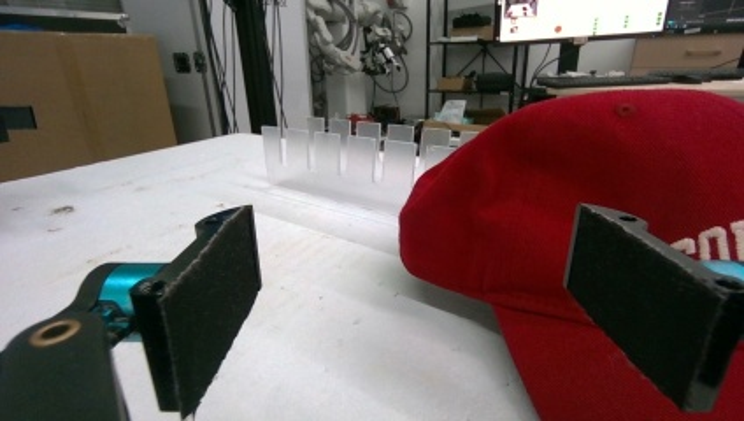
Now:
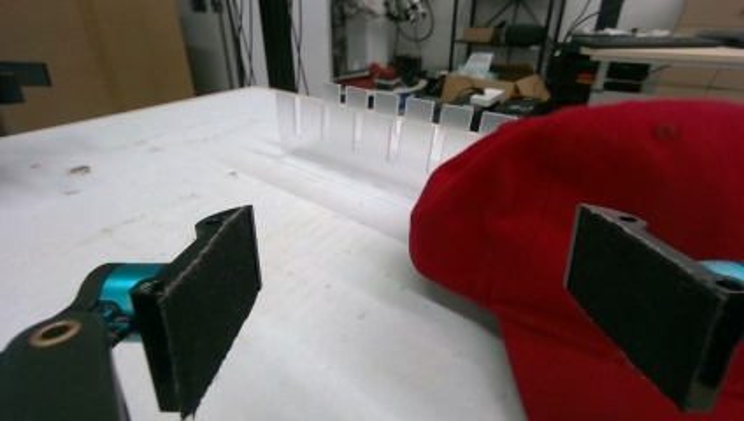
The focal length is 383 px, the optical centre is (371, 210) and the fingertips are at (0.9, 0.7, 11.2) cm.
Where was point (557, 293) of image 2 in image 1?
[548, 275]
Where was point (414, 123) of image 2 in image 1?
[397, 143]
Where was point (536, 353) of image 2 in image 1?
[533, 335]
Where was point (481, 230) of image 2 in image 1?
[468, 222]
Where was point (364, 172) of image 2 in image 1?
[350, 197]
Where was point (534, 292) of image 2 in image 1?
[525, 274]
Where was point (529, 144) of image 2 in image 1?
[506, 136]
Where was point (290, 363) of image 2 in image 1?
[286, 369]
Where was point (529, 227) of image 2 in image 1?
[513, 213]
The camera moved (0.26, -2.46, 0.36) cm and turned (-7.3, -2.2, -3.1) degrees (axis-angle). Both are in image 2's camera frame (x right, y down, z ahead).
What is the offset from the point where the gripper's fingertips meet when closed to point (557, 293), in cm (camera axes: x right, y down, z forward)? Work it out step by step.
Match in image 1: (548, 275)
Lens distortion: small
With the camera's turn undone = (548, 275) rotated by (7.3, 2.2, 3.1) degrees = (561, 236)
Parallax in y = 236 − 293 = -57 px
Pixels from centre = 236 − 210 = 26 px
Depth = (focal length × move down − pixels from centre × move ahead) / parallax = (383 × (-2.46) − 26 × 0.36) / (-57) = (-942.18 − 9.36) / (-57) = -951.54 / (-57) = 16.7 cm
Right of the camera = (x − centre x) × depth / focal length = (557 − 371) × 16.7 / 383 = 8.1 cm
Down from the camera = (y − centre y) × depth / focal length = (293 − 210) × 16.7 / 383 = 3.6 cm
Offset = (right, down, depth) − fingertips = (8.1, 3.6, 16.7) − (0.9, 0.7, 11.2) = (7.2, 2.9, 5.5) cm
Between the fingers? no
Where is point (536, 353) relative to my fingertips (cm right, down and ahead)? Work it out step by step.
Match in image 1: (533, 335)
Lens distortion: small
With the camera's turn undone = (533, 335) rotated by (7.3, 2.2, 3.1) degrees = (539, 293)
Parallax in y = 293 − 353 = -60 px
Pixels from centre = 293 − 210 = 83 px
Depth = (focal length × move down − pixels from centre × move ahead) / parallax = (383 × (-2.46) − 83 × 0.36) / (-60) = (-942.18 − 29.88) / (-60) = -972.06 / (-60) = 16.2 cm
Right of the camera = (x − centre x) × depth / focal length = (536 − 371) × 16.2 / 383 = 7.0 cm
Down from the camera = (y − centre y) × depth / focal length = (353 − 210) × 16.2 / 383 = 6.0 cm
Offset = (right, down, depth) − fingertips = (7.0, 6.0, 16.2) − (0.9, 0.7, 11.2) = (6.1, 5.3, 5.0) cm
Between the fingers? no
